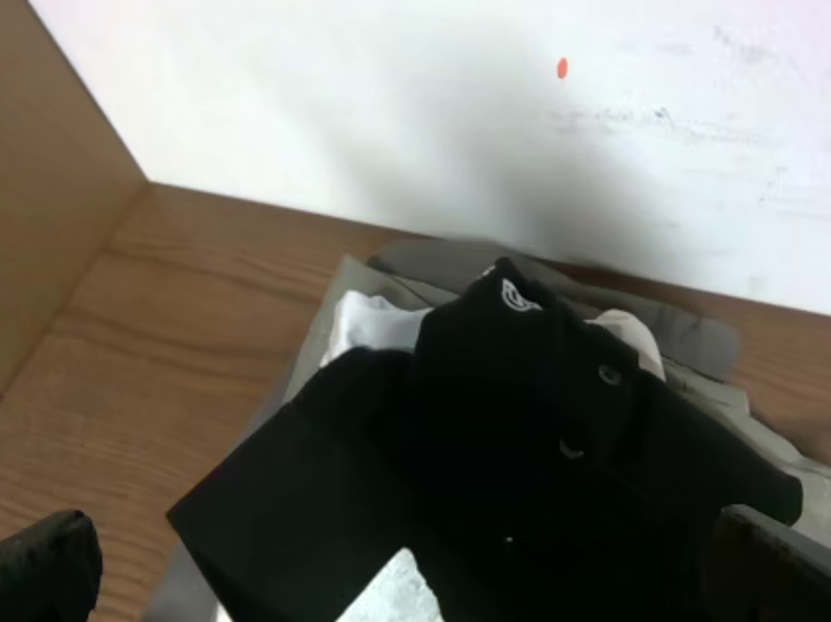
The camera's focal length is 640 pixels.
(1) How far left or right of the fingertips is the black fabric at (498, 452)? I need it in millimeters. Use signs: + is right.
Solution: 37
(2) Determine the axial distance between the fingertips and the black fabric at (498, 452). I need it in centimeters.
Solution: 13.1
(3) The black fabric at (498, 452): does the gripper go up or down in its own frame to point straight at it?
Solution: down
